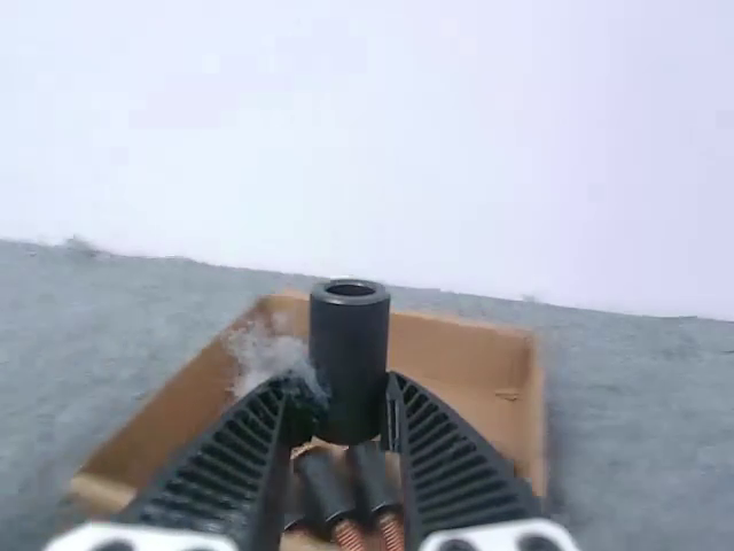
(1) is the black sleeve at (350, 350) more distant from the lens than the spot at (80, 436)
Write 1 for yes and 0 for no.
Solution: 0
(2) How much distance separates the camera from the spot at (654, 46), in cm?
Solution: about 30.1 centimeters
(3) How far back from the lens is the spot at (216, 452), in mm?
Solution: about 92 millimeters
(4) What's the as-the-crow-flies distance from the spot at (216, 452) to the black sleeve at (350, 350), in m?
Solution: about 0.034 meters
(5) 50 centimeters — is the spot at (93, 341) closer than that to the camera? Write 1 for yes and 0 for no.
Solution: 1
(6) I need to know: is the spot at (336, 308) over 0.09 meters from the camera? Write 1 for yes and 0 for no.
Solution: 1
